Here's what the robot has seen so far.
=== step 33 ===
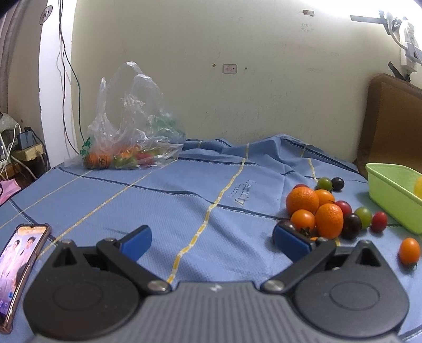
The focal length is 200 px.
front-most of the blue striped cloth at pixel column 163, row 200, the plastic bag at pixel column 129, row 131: the blue striped cloth
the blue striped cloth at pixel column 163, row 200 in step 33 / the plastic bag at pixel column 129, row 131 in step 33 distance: 19.7 centimetres
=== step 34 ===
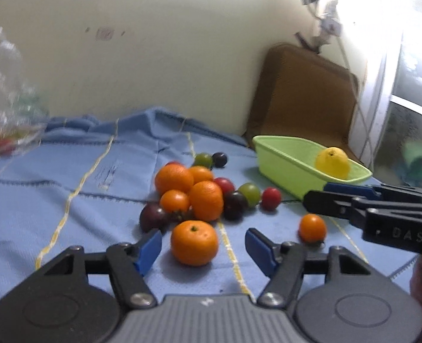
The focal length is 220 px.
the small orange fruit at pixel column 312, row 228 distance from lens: 19.5 centimetres
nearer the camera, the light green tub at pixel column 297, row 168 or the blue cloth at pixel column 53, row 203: the blue cloth
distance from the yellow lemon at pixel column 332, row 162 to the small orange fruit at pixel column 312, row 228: 16.9 centimetres
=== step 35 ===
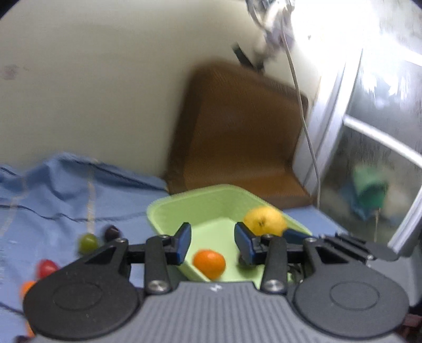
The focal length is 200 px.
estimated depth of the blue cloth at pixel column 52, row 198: 23.0 centimetres
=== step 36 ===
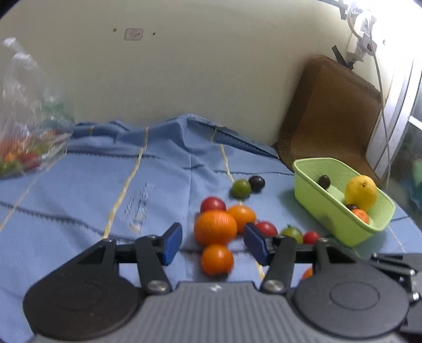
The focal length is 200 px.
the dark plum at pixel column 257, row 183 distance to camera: 27.9 centimetres
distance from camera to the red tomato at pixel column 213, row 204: 20.7 centimetres
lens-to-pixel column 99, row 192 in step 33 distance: 28.0 centimetres
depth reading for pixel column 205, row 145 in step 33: 47.1 centimetres
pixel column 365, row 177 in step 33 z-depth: 36.0 centimetres
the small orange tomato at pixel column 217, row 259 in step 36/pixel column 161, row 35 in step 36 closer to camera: the small orange tomato at pixel column 217, row 259 in step 36
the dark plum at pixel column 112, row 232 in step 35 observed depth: 20.8 centimetres
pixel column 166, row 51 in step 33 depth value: 41.0 centimetres
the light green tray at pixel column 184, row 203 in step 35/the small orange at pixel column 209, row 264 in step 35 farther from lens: the light green tray
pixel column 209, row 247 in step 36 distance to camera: 16.4 centimetres
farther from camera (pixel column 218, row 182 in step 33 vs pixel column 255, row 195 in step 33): pixel column 218, row 182 in step 33
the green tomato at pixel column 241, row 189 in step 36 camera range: 25.6 centimetres
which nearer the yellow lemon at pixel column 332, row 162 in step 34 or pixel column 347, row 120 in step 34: the yellow lemon at pixel column 332, row 162 in step 34
